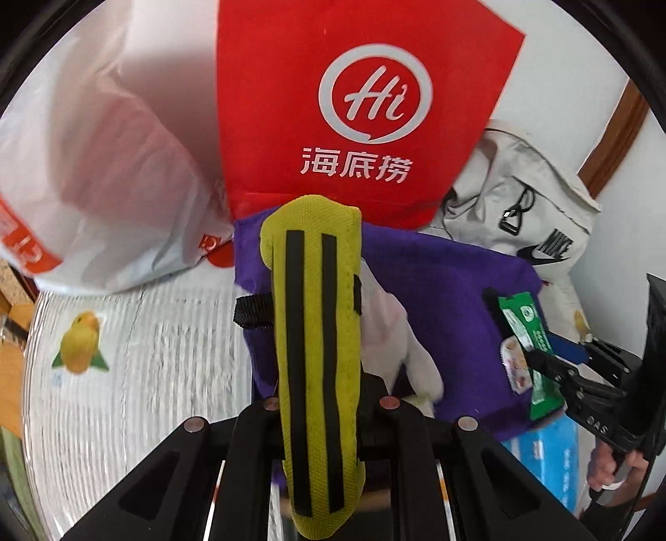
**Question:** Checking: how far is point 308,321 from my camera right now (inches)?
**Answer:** 2.7 inches

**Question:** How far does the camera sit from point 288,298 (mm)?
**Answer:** 68 millimetres

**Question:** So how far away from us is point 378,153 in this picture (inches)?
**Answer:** 7.4 inches

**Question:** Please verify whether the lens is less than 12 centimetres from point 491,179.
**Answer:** No

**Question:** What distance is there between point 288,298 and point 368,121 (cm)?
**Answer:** 16.3 centimetres

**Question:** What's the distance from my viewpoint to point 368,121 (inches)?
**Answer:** 6.3 inches

